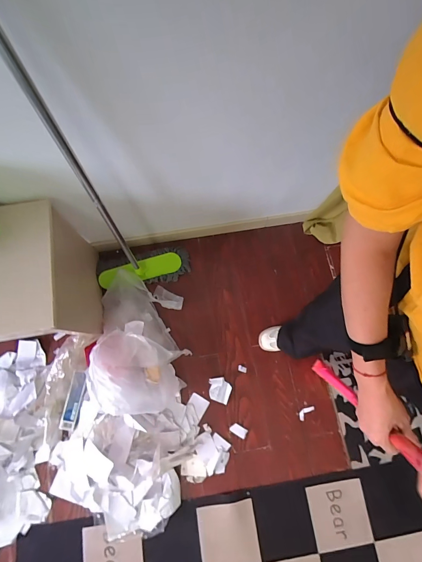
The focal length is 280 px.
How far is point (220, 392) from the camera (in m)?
1.182
